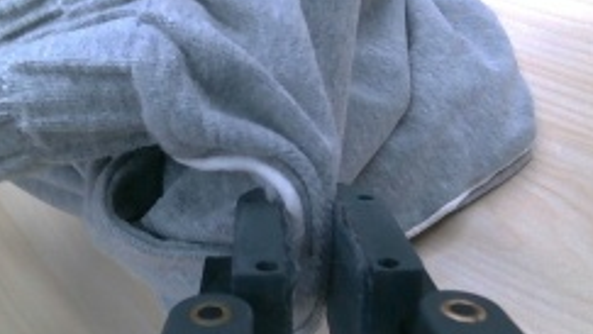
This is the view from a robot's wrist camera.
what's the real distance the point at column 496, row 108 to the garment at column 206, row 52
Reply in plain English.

approx 0.144m

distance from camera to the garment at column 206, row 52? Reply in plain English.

Close to 0.096m.

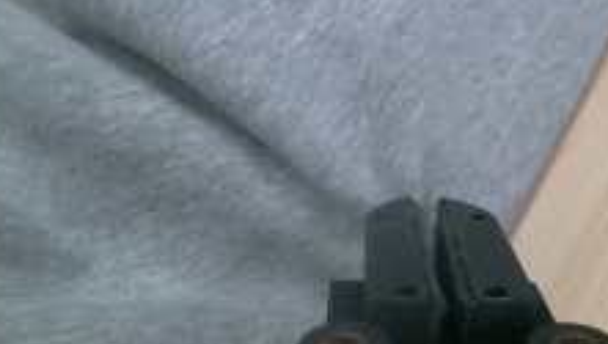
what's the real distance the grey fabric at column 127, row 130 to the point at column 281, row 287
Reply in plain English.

approx 0.047m

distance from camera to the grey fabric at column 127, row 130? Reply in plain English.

Close to 0.132m.

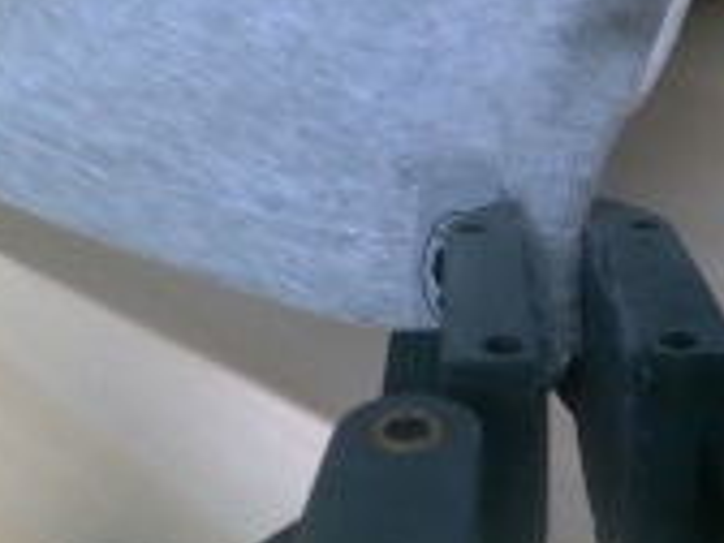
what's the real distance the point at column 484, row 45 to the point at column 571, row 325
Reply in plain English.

approx 0.053m

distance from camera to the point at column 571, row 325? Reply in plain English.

Close to 0.099m.

